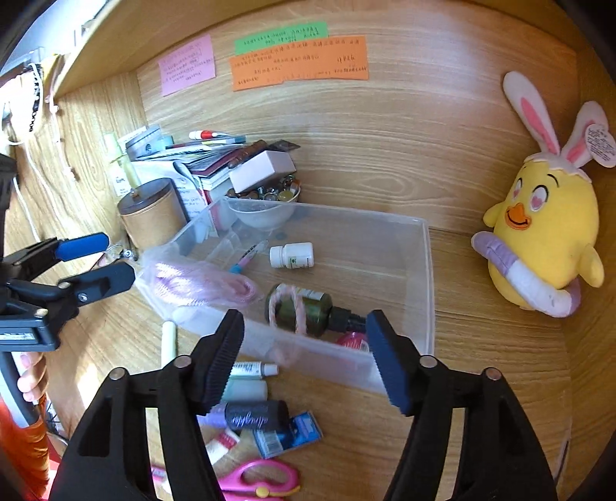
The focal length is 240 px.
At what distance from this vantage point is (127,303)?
268 mm

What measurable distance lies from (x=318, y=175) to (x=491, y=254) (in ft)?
0.87

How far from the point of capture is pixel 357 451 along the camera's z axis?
0.13m

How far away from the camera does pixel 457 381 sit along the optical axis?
63 millimetres

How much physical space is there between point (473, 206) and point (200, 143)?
42.9 centimetres

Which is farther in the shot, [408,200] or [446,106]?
[408,200]

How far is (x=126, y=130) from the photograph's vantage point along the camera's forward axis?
347 mm

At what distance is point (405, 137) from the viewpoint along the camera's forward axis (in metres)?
0.26

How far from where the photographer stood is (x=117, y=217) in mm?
388

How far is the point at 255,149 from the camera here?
11.77 inches

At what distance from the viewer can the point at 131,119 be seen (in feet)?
1.14

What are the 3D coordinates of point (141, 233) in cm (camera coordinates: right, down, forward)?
(-22.0, -3.0, 26.9)

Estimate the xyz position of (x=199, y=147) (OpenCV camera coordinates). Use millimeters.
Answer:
(-141, -147, 276)

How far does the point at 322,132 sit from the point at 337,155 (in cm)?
4.1

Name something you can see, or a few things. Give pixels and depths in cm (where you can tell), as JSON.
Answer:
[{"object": "blue packet", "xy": [288, 435], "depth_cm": 14.3}, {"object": "pink bag", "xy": [200, 283], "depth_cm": 15.5}, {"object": "white pill bottle", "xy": [291, 256], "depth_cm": 27.0}, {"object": "dark tube", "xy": [256, 416], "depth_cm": 13.8}, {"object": "clear plastic bin", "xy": [428, 269]}, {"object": "dark green bottle", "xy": [304, 310], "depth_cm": 18.8}]

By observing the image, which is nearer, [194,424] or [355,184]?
[194,424]

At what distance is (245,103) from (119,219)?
1.167 feet
